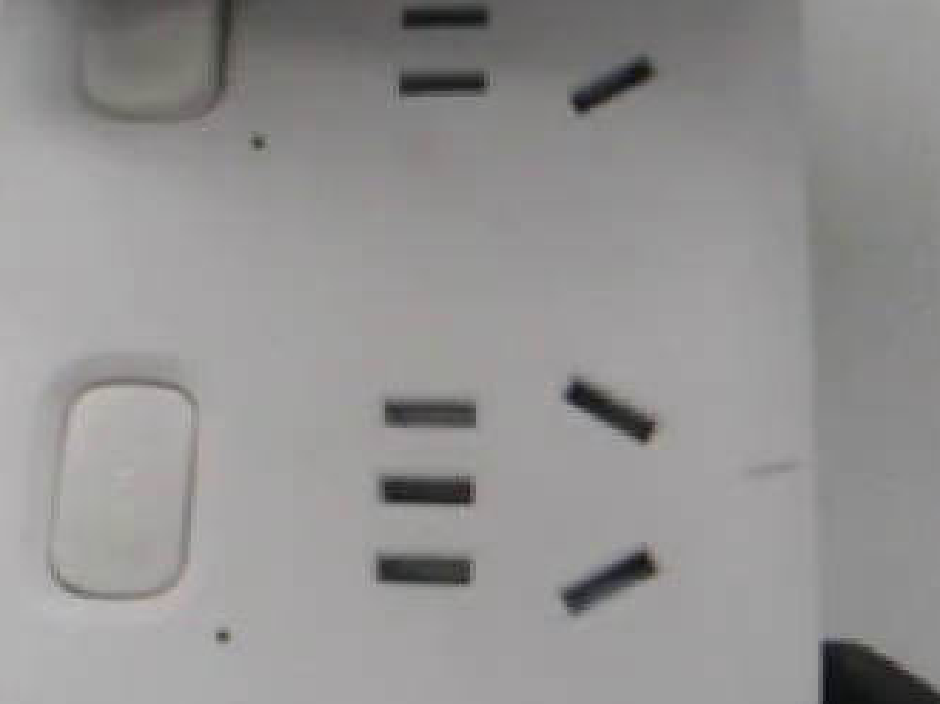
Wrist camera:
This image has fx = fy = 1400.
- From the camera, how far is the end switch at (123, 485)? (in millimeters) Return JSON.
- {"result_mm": 115}
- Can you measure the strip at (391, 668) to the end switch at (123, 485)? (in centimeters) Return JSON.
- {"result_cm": 2.7}
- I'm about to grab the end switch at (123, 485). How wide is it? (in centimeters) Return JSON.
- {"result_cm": 1.1}
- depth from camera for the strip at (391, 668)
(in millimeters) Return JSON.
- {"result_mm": 108}
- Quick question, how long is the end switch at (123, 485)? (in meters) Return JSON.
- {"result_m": 0.018}
